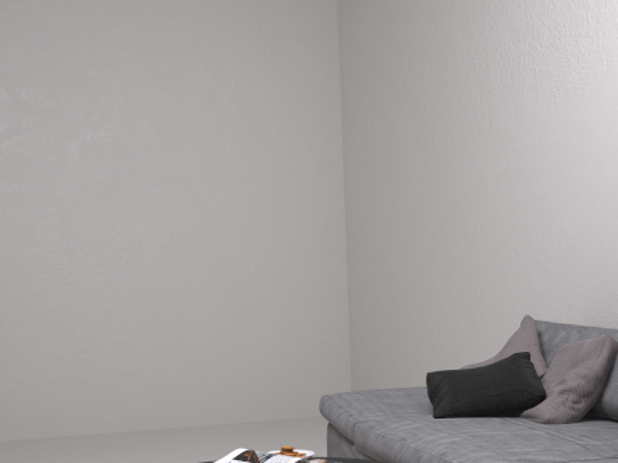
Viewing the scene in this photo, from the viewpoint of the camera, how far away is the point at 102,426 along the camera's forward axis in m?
7.88

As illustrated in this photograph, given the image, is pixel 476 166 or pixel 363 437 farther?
pixel 476 166

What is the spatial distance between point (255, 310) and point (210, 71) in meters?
1.60

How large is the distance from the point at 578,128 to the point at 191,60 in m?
3.56

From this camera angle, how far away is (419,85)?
6950mm

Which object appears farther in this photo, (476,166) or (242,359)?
(242,359)

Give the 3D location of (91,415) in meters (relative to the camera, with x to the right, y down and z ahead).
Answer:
(-1.37, 1.16, 7.86)

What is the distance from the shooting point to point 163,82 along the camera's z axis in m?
8.05

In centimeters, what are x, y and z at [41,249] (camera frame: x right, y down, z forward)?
(-167, 11, 781)

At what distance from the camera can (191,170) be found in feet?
26.5

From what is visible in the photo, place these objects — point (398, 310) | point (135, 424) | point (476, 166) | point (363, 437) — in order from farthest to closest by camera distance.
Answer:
point (135, 424) > point (398, 310) > point (476, 166) > point (363, 437)

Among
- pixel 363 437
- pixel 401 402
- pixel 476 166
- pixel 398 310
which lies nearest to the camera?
pixel 363 437

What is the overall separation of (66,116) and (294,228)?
165 centimetres

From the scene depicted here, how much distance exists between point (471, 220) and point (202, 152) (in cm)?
241

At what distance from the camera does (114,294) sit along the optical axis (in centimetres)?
793

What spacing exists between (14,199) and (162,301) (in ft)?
3.68

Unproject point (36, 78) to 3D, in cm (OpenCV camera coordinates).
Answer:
(-170, -96, 784)

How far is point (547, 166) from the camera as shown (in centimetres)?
546

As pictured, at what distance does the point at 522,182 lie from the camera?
5710 millimetres

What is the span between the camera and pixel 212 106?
320 inches

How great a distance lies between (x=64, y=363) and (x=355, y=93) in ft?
8.33

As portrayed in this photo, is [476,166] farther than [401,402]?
Yes

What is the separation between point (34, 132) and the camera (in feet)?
25.7
